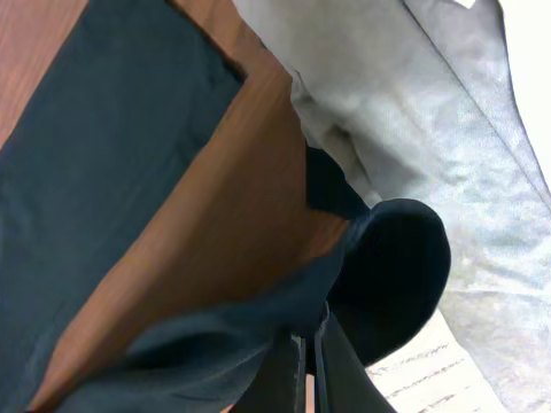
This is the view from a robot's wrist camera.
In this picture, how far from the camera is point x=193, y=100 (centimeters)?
Its depth is about 26.0 cm.
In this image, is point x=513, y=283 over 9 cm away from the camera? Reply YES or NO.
YES
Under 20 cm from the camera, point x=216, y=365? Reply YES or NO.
NO
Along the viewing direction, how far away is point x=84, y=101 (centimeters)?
Roughly 29.1 cm.
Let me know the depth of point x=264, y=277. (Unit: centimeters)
Depth: 26.6 cm.
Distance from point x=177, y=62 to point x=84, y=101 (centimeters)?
roughly 8.6 cm
